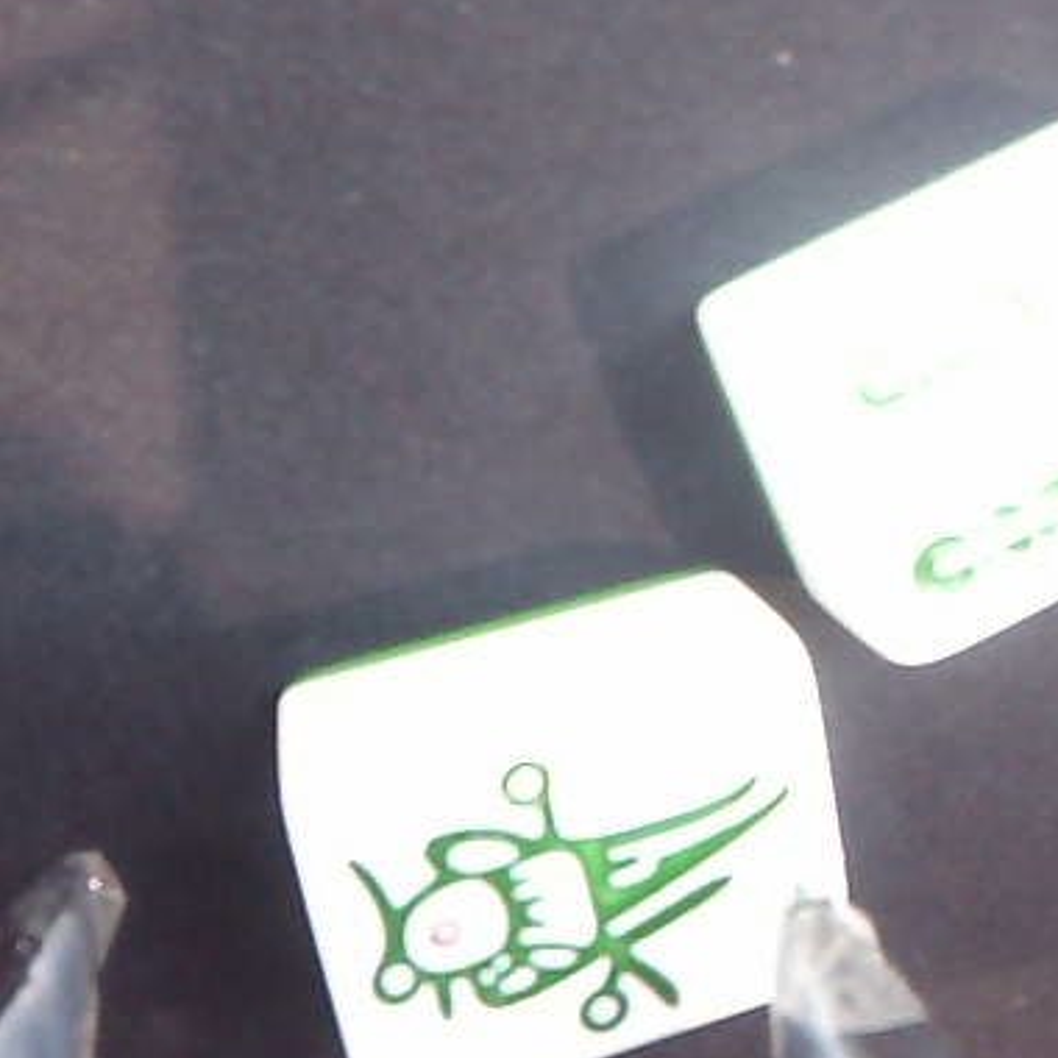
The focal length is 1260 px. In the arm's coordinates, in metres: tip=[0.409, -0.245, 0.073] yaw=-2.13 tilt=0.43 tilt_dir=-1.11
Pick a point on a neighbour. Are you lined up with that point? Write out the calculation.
Neighbour: at (1017, 371)
Spot straight below the gripper: (422, 888)
Gap right in the image ≈ 0.047 m
Gap up in the image ≈ 0.041 m
Image right, in the arm's axes = (cos(yaw), sin(yaw)) = (cos(-2.13), sin(-2.13)) = (-0.531, -0.848)
Image up, in the arm's axes = (-sin(yaw), cos(yaw)) = (0.848, -0.531)
Move = gap right * image right + gap up * image up = 0.047 * (-0.531, -0.848) + 0.041 * (0.848, -0.531) = (0.010, -0.062) m
Goal = tip + move = (0.409, -0.245) + (0.010, -0.062) = (0.419, -0.307) m
Distance to move = sqrt(0.010^2 + (-0.062)^2) = 0.063 m
Lined up (within 0.02 m)? 0.063 >= 0.02, so no
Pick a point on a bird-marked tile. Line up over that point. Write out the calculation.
Bird-marked tile: at (561, 858)
Spot straight below the gripper: (422, 888)
Gap right in the image ≈ 0.011 m
Gap up in the image ≈ 0.001 m
Image right, in the arm's axes = (cos(yaw), sin(yaw)) = (cos(-2.13), sin(-2.13)) = (-0.531, -0.848)
Image up, in the arm's axes = (-sin(yaw), cos(yaw)) = (0.848, -0.531)
Move = gap right * image right + gap up * image up = 0.011 * (-0.531, -0.848) + 0.001 * (0.848, -0.531) = (-0.005, -0.010) m
Goal = tip + move = (0.409, -0.245) + (-0.005, -0.010) = (0.404, -0.255) m
Distance to move = sqrt((-0.005)^2 + (-0.010)^2) = 0.011 m
Lined up before moving (within 0.02 m)? 0.011 < 0.02, so yes
